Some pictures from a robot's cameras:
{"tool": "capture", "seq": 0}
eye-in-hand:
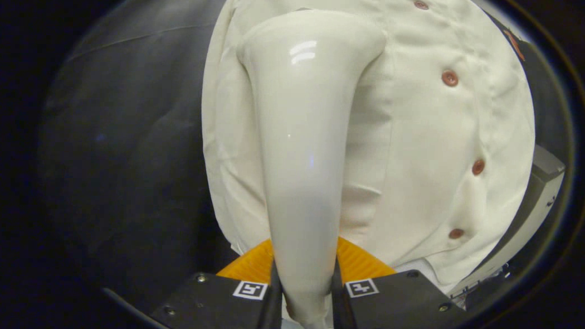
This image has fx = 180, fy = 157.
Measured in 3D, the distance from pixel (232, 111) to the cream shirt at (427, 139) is 16.8 cm.
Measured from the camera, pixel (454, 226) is 11.2 cm away.
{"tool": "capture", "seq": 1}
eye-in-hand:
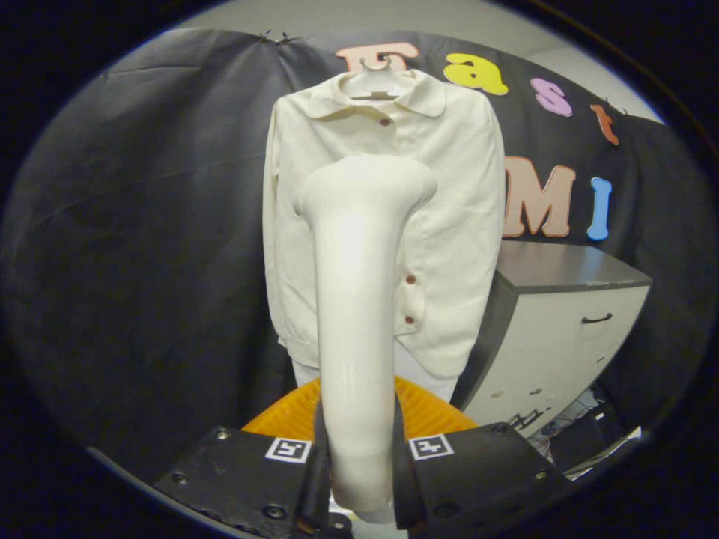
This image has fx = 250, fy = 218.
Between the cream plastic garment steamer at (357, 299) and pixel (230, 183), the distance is 54.9 cm.
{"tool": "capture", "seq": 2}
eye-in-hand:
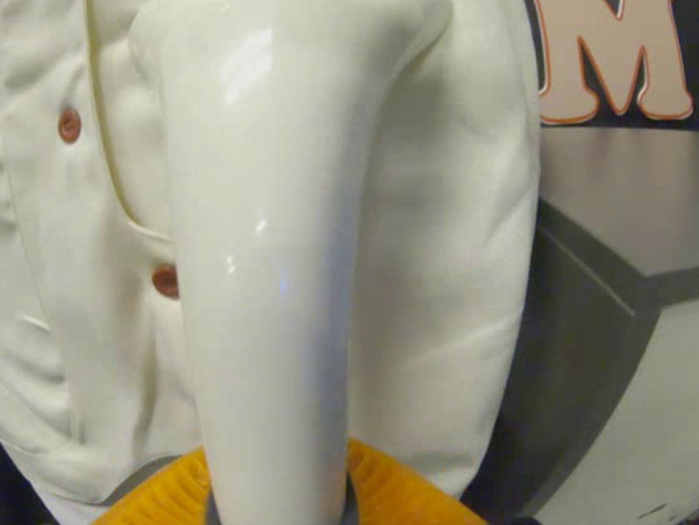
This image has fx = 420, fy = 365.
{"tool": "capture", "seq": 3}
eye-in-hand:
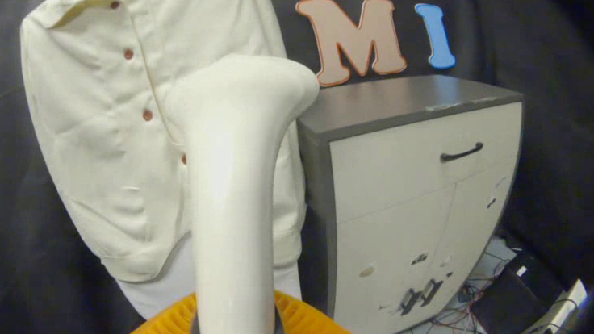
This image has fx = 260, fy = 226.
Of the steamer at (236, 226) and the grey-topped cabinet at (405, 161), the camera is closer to the steamer.
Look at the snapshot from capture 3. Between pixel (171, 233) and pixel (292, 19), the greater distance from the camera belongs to pixel (292, 19).
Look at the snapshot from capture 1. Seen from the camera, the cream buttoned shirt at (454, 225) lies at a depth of 33.7 cm.
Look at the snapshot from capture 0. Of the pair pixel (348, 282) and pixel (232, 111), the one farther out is pixel (232, 111).
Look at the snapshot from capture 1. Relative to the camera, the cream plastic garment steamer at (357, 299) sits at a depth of 9.9 cm.
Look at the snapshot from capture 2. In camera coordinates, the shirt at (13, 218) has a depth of 15.0 cm.
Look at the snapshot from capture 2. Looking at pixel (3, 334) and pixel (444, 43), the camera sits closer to pixel (444, 43).
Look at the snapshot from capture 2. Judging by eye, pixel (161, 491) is 9.0 cm from the camera.
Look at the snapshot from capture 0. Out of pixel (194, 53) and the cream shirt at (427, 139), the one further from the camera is pixel (194, 53).
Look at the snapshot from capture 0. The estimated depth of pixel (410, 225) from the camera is 13.3 cm.
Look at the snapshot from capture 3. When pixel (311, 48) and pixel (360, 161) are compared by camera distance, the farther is pixel (311, 48).
